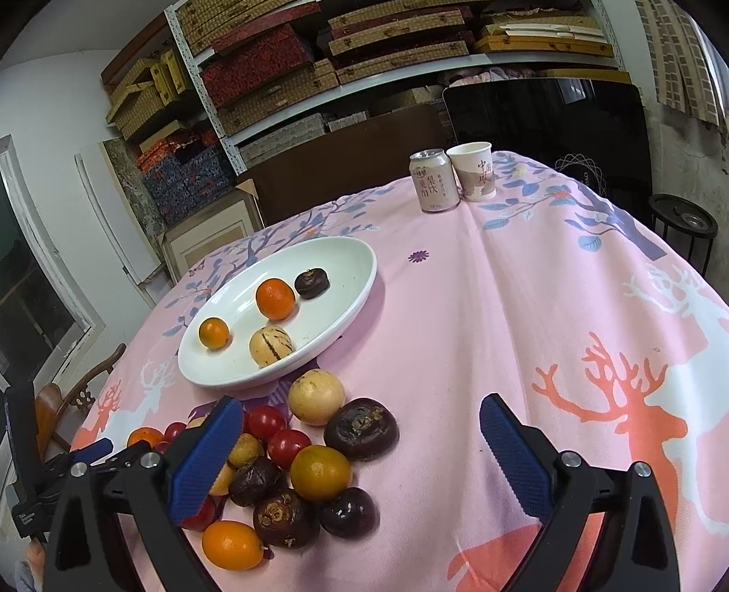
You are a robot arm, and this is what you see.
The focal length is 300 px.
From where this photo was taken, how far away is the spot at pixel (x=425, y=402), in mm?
Approximately 190 mm.
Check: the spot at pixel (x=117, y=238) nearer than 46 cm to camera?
No.
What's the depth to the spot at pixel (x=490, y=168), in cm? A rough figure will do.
Approximately 39 cm.
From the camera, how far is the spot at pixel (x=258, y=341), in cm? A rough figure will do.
Approximately 25 cm.
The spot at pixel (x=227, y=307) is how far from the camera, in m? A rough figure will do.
Approximately 0.39 m.
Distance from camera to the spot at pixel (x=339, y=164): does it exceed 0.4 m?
Yes.
